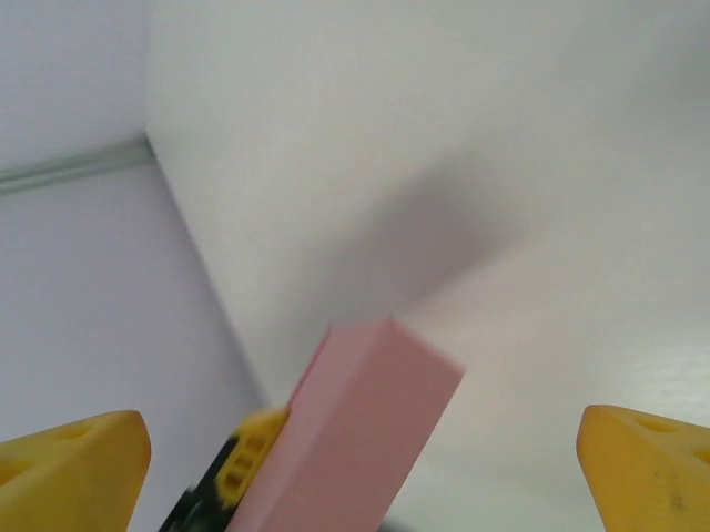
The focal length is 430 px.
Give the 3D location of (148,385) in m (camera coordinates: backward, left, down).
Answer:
(-0.701, 0.341, 0.195)

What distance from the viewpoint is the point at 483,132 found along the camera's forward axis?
20.0 cm

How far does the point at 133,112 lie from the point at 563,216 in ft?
2.54

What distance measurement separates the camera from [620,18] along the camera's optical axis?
0.14 m

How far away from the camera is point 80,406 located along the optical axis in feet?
2.14

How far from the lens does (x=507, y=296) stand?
0.22 m

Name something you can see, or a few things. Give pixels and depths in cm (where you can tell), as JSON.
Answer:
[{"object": "desk", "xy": [533, 166], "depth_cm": 18.6}, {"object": "paper box", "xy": [366, 432]}]

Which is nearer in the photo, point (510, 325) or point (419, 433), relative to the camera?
point (419, 433)

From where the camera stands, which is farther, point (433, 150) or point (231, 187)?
point (231, 187)

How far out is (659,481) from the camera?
0.231ft

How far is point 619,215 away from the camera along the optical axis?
16.4 centimetres

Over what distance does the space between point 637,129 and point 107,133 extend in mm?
831

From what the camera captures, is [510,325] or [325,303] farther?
[325,303]

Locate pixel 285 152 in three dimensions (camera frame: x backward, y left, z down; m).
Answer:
(-0.361, 0.060, -0.094)

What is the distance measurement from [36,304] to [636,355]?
78.3cm

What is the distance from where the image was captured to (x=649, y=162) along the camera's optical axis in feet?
0.49

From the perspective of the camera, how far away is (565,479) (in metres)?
0.24

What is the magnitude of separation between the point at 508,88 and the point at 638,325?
0.11 m
